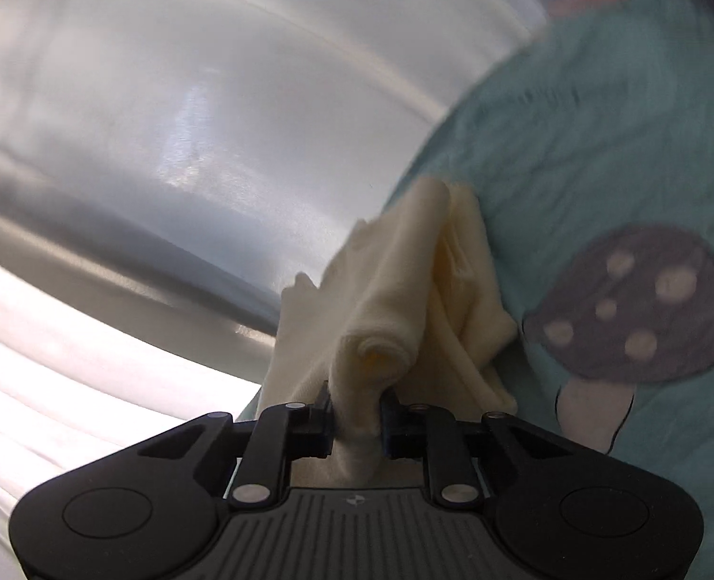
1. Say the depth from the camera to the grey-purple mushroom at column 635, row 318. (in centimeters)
The range from the camera to the grey-purple mushroom at column 635, row 318 is 9.6 centimeters.
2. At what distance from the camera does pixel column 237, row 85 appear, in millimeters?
In camera coordinates, pixel column 237, row 85 has a depth of 337 millimeters.
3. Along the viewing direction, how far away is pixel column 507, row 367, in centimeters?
Pixel column 507, row 367 is at a depth of 13.1 centimeters.
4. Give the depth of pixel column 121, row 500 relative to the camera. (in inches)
Pixel column 121, row 500 has a depth from the camera of 1.7 inches.
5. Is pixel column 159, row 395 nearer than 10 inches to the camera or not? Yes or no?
No.
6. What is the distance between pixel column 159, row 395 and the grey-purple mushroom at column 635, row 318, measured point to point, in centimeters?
Straight-line distance, pixel column 159, row 395 to the grey-purple mushroom at column 635, row 318: 66.5 centimeters.
